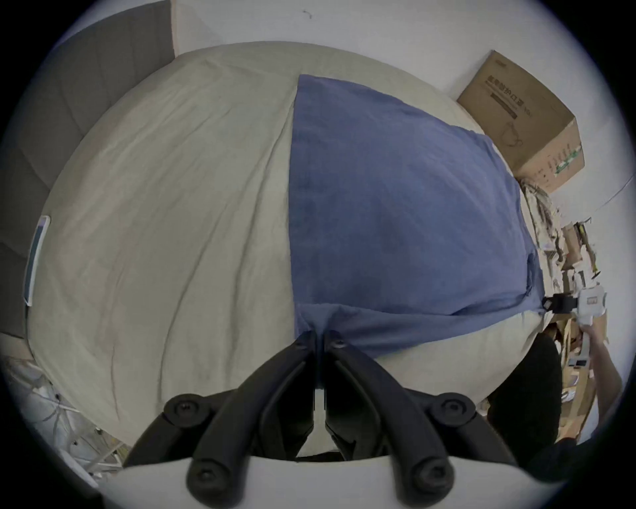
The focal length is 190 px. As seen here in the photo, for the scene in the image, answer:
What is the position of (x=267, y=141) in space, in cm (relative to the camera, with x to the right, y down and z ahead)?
(-5.6, -12.7, 18.0)

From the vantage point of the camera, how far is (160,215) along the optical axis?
0.130m

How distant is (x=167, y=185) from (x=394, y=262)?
23.6cm

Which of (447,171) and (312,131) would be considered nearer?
(312,131)

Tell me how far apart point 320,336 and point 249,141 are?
203 mm

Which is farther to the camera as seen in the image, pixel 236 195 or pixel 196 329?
pixel 236 195

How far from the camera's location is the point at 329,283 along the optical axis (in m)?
0.147

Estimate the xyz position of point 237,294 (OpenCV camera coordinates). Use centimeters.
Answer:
(-5.8, 2.8, 12.6)

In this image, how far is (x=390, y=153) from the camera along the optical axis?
21.3 cm

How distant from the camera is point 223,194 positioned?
0.148 meters

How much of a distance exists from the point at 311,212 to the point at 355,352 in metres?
0.118

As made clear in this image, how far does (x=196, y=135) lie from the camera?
16.7cm

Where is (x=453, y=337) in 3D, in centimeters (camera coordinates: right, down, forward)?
(15.0, 9.1, 16.1)

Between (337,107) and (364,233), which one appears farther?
(337,107)

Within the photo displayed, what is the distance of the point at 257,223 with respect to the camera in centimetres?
14.6

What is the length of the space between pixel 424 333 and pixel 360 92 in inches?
16.58

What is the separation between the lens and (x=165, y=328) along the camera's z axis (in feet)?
0.342

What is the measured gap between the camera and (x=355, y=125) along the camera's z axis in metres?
0.223

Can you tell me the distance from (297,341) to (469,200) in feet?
0.977

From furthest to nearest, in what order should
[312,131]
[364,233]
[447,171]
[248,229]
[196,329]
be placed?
[447,171], [312,131], [364,233], [248,229], [196,329]

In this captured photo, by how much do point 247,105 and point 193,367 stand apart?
1.022 ft

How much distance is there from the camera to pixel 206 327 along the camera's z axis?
114 millimetres

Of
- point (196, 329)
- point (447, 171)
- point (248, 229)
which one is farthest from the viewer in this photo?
point (447, 171)
